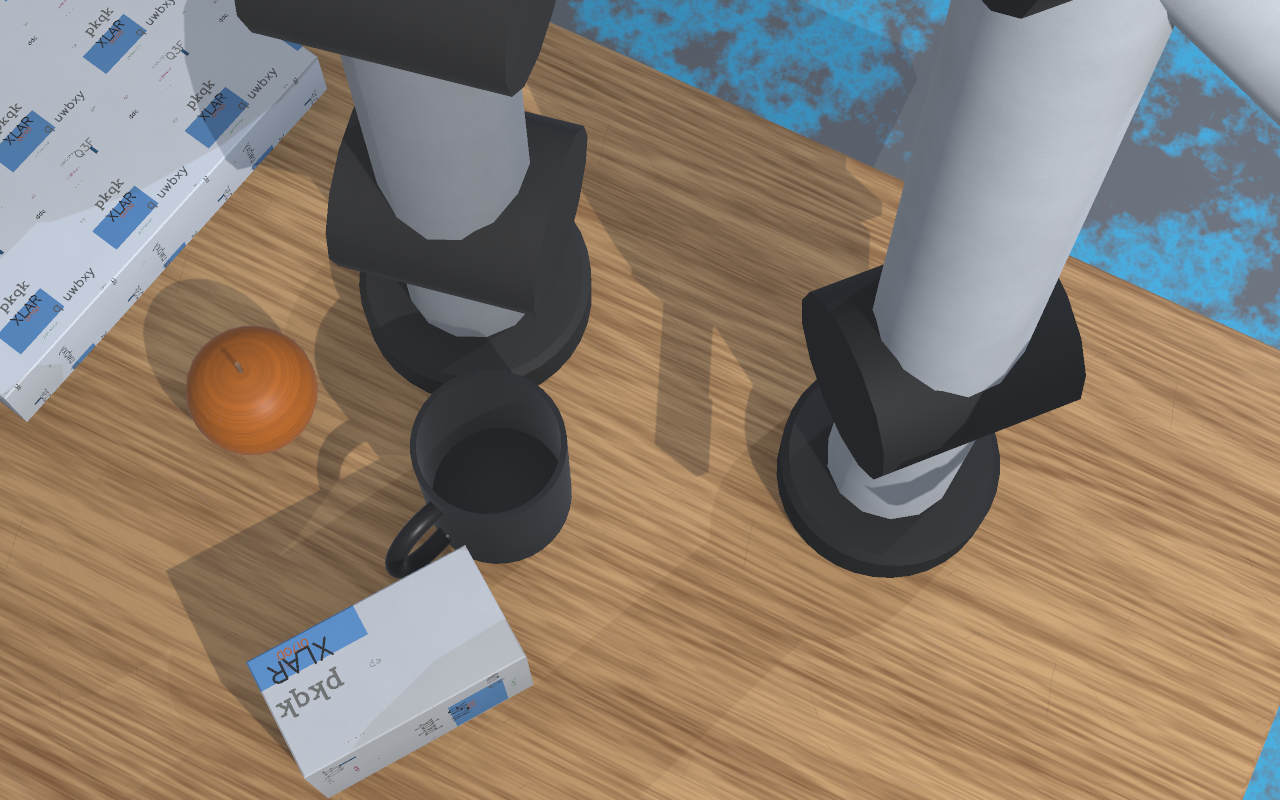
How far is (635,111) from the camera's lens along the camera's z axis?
109.9 centimetres

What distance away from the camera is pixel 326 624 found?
0.925m

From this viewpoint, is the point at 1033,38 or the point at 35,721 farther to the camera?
the point at 35,721

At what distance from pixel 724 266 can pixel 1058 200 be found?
0.437 metres

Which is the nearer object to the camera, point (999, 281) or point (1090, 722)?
point (999, 281)

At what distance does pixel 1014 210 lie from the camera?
2.122ft

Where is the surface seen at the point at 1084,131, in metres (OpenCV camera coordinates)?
(0.137, -0.083, 0.598)

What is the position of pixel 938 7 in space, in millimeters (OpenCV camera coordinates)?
(285, -375, 1851)

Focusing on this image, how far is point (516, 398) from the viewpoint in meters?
0.981

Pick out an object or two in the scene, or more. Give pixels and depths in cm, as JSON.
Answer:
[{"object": "mug", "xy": [486, 470], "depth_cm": 102.7}]

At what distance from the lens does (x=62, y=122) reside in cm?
105.0

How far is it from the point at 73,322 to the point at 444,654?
27.6 cm

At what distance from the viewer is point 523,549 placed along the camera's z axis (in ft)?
3.273

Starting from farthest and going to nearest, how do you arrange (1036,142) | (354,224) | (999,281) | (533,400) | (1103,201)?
1. (1103,201)
2. (533,400)
3. (354,224)
4. (999,281)
5. (1036,142)

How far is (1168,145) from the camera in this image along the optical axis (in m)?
1.807

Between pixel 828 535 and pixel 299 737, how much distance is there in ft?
0.924

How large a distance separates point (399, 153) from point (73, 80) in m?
0.327

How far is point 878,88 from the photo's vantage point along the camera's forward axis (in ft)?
5.981
